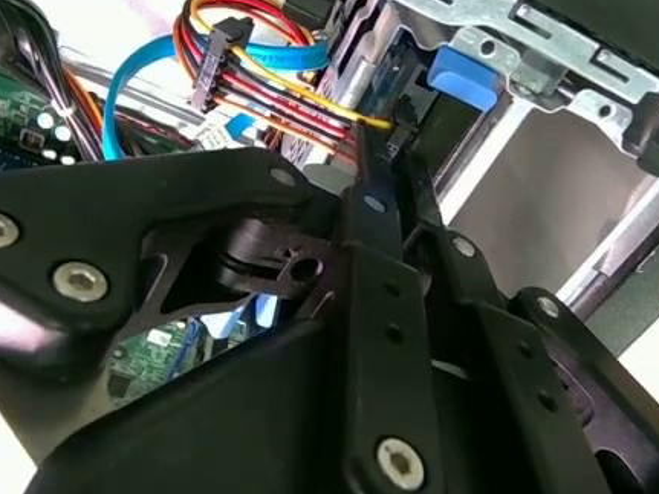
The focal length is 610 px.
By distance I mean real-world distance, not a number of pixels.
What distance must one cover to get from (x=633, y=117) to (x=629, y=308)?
2.10 inches

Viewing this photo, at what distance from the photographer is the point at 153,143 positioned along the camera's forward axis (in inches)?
10.82

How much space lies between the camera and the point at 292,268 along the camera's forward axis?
0.113m

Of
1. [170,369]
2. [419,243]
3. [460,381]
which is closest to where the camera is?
[460,381]

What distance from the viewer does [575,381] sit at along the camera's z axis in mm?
107

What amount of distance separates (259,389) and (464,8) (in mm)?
90

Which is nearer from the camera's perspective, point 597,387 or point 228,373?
point 228,373

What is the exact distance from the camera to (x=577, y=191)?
0.213 m

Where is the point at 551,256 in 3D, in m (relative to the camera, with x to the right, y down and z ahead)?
(0.080, 0.003, 0.218)

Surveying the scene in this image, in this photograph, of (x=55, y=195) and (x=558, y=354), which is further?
(x=558, y=354)

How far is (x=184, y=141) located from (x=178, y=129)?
1.1cm

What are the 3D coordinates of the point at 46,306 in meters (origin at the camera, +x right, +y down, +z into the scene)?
(-0.032, 0.007, 0.068)

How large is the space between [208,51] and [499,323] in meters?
0.094

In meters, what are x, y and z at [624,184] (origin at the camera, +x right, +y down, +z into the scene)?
(0.092, -0.020, 0.186)

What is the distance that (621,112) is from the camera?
0.148 meters

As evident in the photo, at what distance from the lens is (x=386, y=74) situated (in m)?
0.155

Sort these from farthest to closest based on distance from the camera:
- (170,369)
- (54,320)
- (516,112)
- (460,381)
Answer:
(170,369)
(516,112)
(460,381)
(54,320)

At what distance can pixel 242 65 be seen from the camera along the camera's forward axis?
0.147 m

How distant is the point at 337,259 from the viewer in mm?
102

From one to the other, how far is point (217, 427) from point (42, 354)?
0.071 feet

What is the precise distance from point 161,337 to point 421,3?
1.022 ft

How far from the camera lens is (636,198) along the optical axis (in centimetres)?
16.3

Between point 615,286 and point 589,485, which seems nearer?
point 589,485
